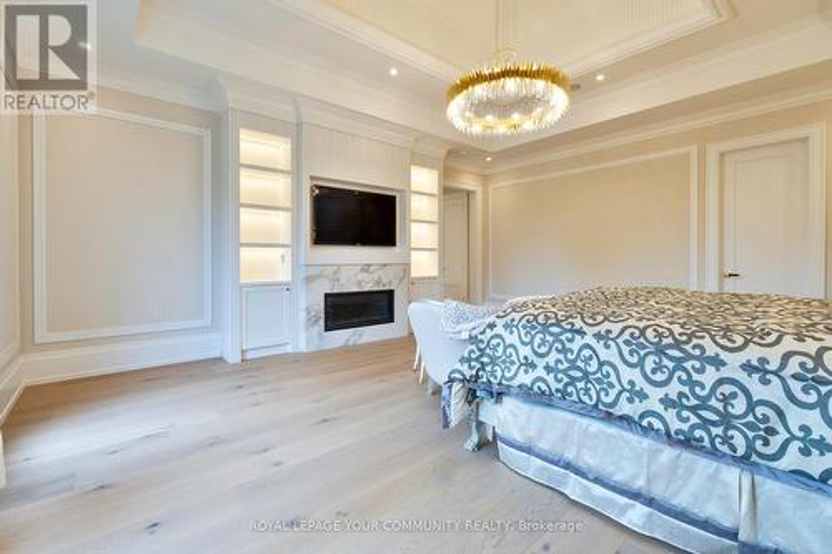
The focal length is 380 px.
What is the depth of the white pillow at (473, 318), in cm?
229.1
